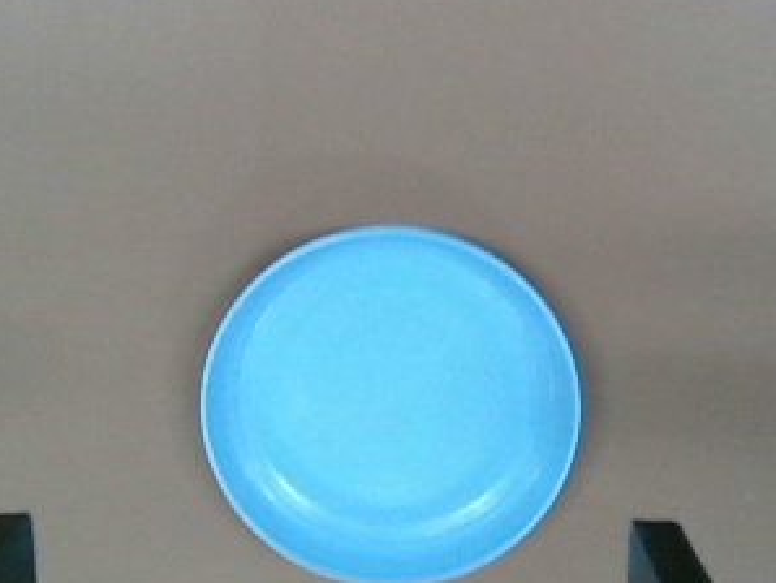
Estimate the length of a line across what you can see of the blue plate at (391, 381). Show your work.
Physical size ≈ 19.7 cm
Opposite edges: (201, 407), (579, 407)
Size in the image = 579 - 201 = 378 px
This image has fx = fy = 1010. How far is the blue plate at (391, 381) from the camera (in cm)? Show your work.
Distance = focal length * physical size / size in the image = 1010 * 19.7 / 378 = 52.6 cm
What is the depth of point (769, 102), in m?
0.515
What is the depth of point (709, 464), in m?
0.546
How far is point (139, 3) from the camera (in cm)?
51.3
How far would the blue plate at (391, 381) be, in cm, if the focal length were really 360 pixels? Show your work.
Distance = focal length * physical size / size in the image = 360 * 19.7 / 378 = 18.8 cm
